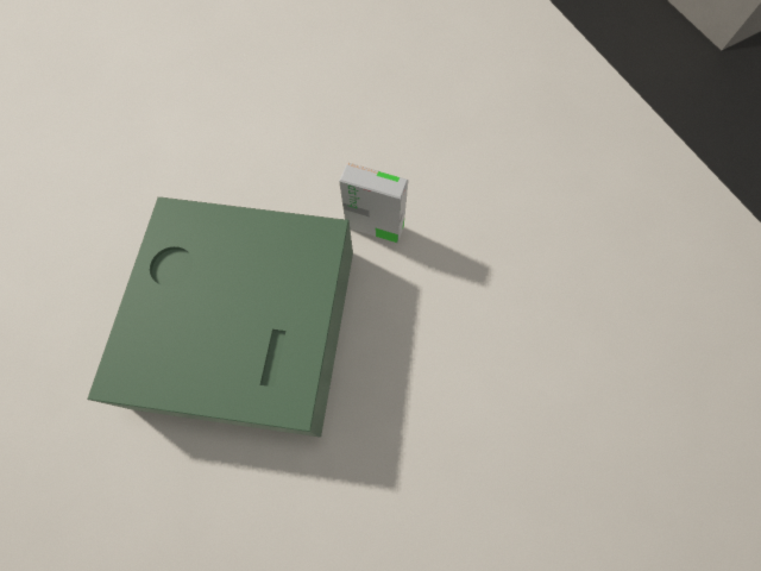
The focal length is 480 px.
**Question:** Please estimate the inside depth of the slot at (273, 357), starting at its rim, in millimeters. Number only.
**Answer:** 3

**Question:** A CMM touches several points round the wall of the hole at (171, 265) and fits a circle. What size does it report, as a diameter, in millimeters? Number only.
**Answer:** 23

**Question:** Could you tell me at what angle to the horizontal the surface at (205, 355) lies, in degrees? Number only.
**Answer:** 0

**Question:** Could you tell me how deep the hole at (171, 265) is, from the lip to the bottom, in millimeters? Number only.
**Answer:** 3

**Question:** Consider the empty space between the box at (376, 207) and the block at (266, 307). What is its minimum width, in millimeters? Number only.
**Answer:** 15

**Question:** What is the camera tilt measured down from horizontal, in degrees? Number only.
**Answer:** 69

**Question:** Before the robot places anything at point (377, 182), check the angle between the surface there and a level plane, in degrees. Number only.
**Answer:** 0

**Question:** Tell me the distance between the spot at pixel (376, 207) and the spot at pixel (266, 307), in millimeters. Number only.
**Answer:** 84

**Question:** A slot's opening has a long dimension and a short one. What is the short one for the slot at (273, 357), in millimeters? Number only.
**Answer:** 7

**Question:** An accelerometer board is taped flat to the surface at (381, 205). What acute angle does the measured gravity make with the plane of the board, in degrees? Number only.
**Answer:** 0

